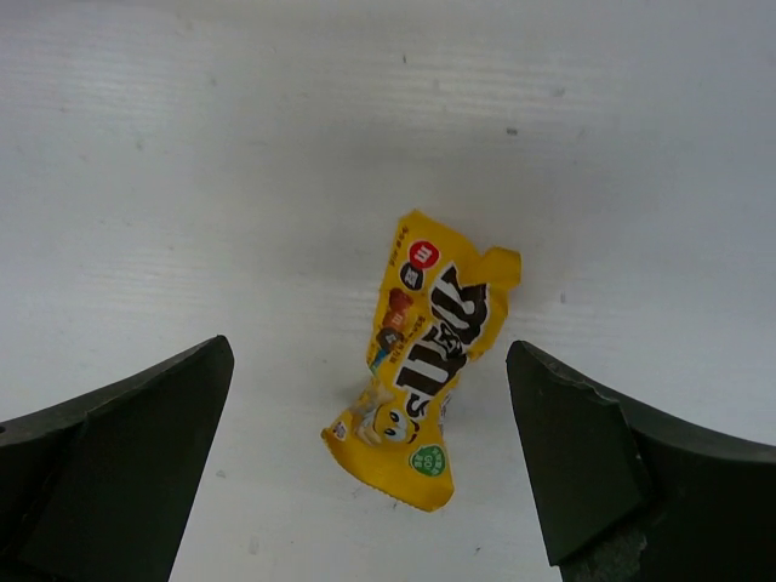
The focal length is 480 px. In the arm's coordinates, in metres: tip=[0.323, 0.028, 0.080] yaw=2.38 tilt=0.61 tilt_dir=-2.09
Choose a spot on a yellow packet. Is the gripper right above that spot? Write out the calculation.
Yellow packet: pixel (443, 303)
Where the gripper would land: (397, 297)
Error right in the image ≈ 0.021 m
Error up in the image ≈ 0.003 m
Image right, in the arm's axes = (cos(yaw), sin(yaw)) = (cos(2.38), sin(2.38)) = (-0.724, 0.690)
Image up, in the arm's axes = (-sin(yaw), cos(yaw)) = (-0.690, -0.724)
Move = error right * image right + error up * image up = 0.021 * (-0.724, 0.690) + 0.003 * (-0.690, -0.724) = (-0.017, 0.012) m
Target = tip + move = (0.323, 0.028) + (-0.017, 0.012) = (0.306, 0.040) m
Length of the move = sqrt((-0.017)^2 + 0.012^2) = 0.021 m
Lined up (within 0.02 m)? 0.021 >= 0.02, so no
